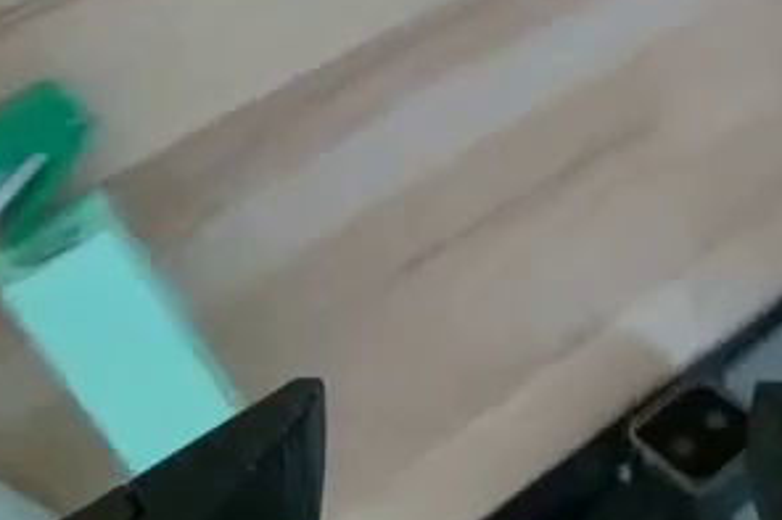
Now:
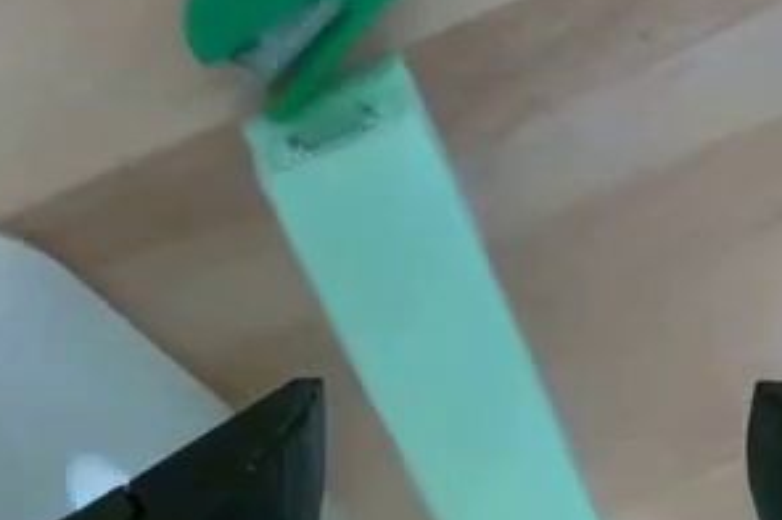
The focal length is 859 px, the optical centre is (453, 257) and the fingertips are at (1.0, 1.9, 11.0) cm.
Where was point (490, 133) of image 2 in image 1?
[182, 233]
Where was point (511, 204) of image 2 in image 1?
[207, 285]
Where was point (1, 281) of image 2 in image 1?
out of view
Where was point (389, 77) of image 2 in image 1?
[89, 206]
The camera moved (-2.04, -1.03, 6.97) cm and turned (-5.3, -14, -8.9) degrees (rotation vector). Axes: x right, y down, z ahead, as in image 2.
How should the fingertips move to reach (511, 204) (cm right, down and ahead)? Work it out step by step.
In image 1: (207, 285)
Lens distortion: small
Without the rotation = (207, 285) rotated by (5.3, 14, 8.9) degrees = (427, 185)
Parallax in x = 427 - 511 = -84 px
Pixels from centre = 427 - 453 = -26 px
Depth = (focal length * move right - pixels from centre * move ahead) / parallax = (859 * (-2.04) - (-26) * 6.97) / (-84) = (-1752.36 - (-181.22)) / (-84) = -1571.14 / (-84) = 18.7 cm
Right of the camera = (x - centre x) * depth / focal length = (511 - 453) * 18.7 / 859 = 1.3 cm
Down from the camera = (y - centre y) * depth / focal length = (204 - 257) * 18.7 / 859 = -1.2 cm
From the fingertips = (right, down, depth) - fingertips = (1.3, -1.2, 18.7) - (1.0, 1.9, 11.0) = (0.3, -3.1, 7.7) cm
Is that point where the fingertips would close? no
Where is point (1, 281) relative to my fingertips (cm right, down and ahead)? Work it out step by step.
In image 1: out of view, so can't triangulate
Depth: about 15.2 cm
Right of the camera = (x - centre x) * depth / focal length = (1 - 453) * 15.2 / 859 = -8.0 cm
Down from the camera = (y - centre y) * depth / focal length = (281 - 257) * 15.2 / 859 = 0.4 cm
From the fingertips = (right, down, depth) - fingertips = (-8.0, 0.4, 15.2) - (1.0, 1.9, 11.0) = (-9.0, -1.5, 4.2) cm
Is that point where the fingertips would close? no
